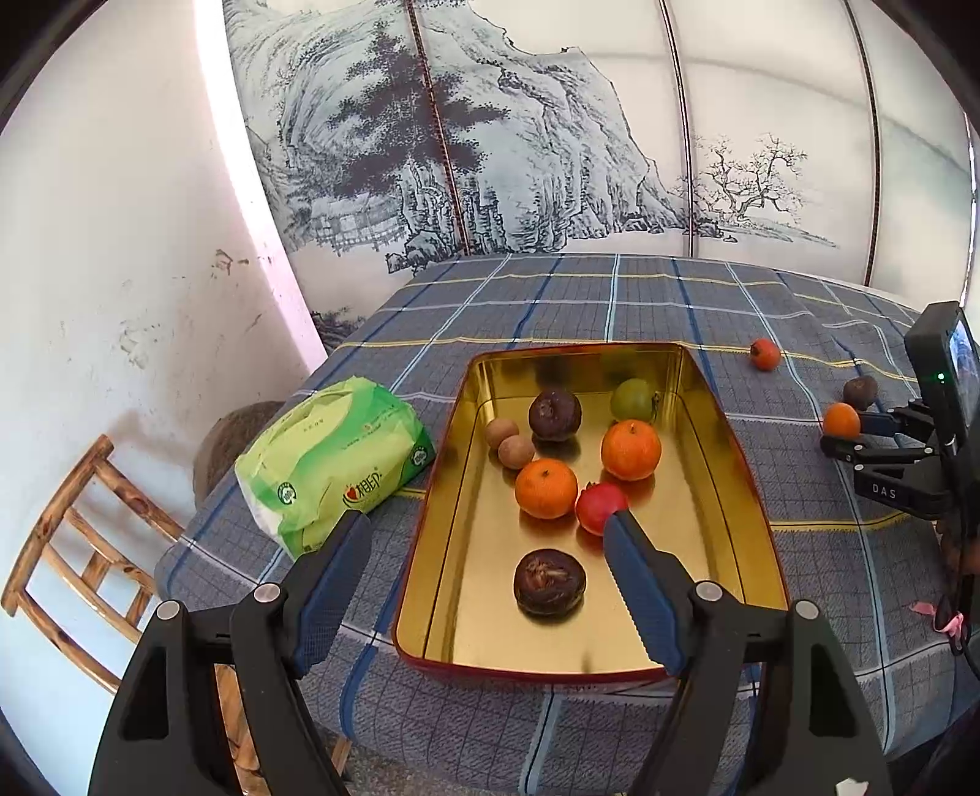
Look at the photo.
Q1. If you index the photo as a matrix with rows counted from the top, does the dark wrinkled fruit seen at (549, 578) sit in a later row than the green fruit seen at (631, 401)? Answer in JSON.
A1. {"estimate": "yes"}

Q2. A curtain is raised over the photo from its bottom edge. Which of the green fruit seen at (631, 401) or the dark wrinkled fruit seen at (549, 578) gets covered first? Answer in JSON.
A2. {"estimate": "the dark wrinkled fruit"}

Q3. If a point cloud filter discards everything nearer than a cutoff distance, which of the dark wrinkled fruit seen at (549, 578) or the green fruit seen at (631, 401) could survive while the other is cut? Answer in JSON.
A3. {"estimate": "the green fruit"}

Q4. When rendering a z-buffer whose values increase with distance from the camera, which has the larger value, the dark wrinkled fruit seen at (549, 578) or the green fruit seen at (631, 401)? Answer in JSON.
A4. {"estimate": "the green fruit"}

